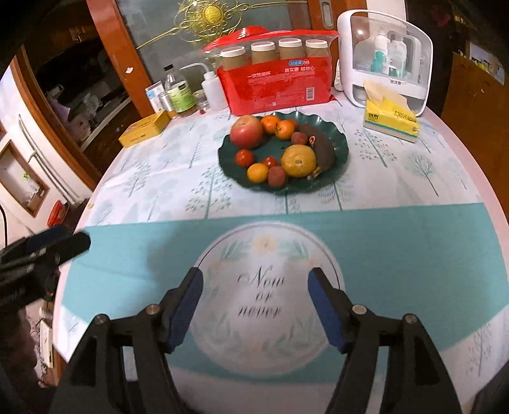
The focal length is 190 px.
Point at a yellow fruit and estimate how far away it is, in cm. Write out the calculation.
Pixel: (297, 160)
Endpoints: (280, 160), (316, 160)
Size in pixels = 316 - 280 = 36 px
True size: about 5.3 cm
Depth = focal length * true size / size in pixels = 190 * 5.3 / 36 = 28.0 cm
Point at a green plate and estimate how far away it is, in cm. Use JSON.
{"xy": [274, 147], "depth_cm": 35.6}
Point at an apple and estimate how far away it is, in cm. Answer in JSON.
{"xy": [246, 132], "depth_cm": 33.2}
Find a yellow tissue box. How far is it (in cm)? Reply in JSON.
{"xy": [149, 127], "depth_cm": 50.9}
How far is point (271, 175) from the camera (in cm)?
28.1
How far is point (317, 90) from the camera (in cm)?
40.3
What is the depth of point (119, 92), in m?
1.246
